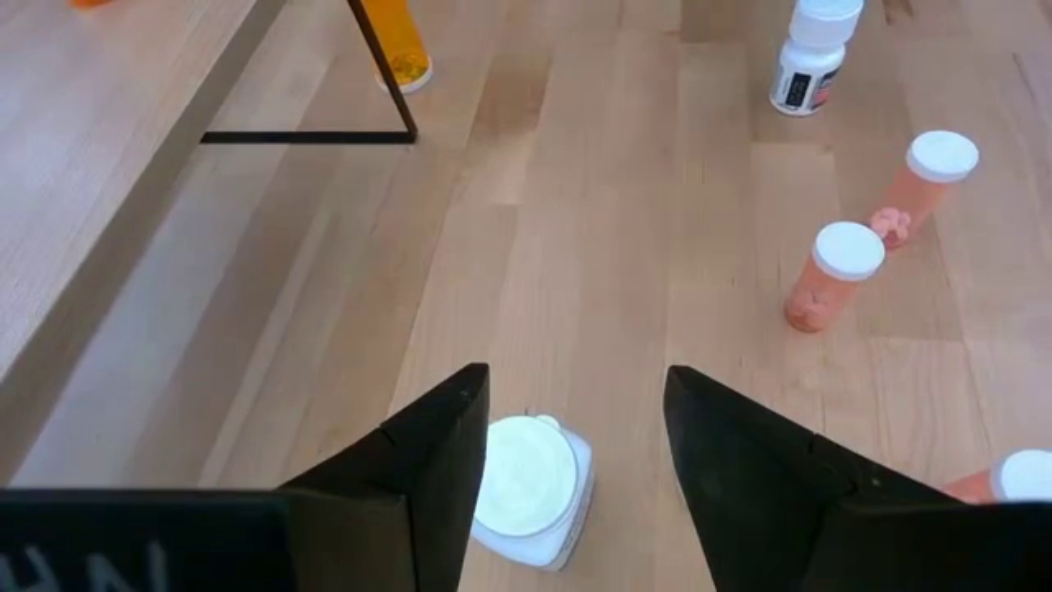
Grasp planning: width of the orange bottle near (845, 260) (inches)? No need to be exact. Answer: 1 inch, roughly.
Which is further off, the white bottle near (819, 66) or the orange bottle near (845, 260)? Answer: That would be the white bottle.
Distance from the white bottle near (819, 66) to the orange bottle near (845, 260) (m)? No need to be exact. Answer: I'd say 0.17 meters.
